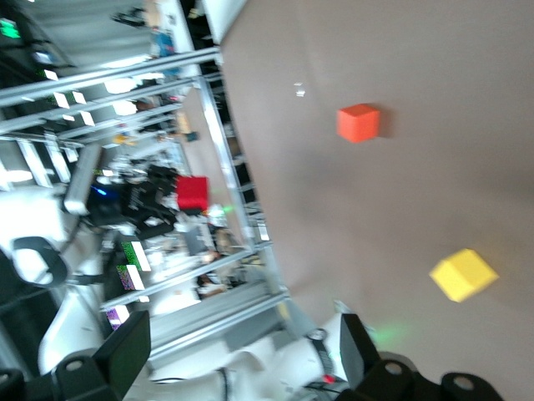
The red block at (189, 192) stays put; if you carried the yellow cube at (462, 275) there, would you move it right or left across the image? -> left
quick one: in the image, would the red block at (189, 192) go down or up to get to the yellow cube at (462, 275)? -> down
